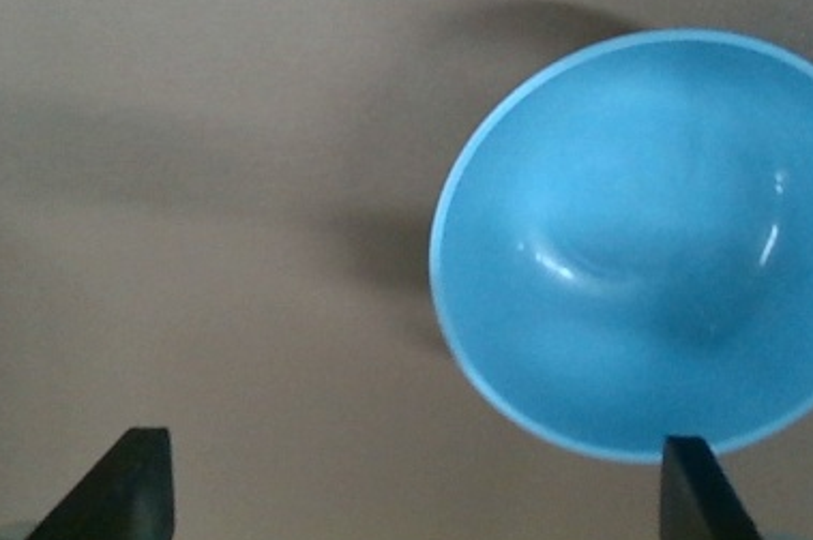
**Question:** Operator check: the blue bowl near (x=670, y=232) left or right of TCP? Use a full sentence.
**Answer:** In this image, the blue bowl near (x=670, y=232) sits on the gripper's right.

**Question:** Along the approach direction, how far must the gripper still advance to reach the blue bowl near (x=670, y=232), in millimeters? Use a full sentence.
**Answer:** The gripper's remaining advance to be level with the blue bowl near (x=670, y=232) is 128 mm.

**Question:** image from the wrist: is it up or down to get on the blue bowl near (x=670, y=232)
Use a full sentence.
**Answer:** To aim directly at the blue bowl near (x=670, y=232), the end effector must shift, in its own camera frame, up.

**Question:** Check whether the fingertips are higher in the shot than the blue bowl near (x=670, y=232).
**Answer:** No.

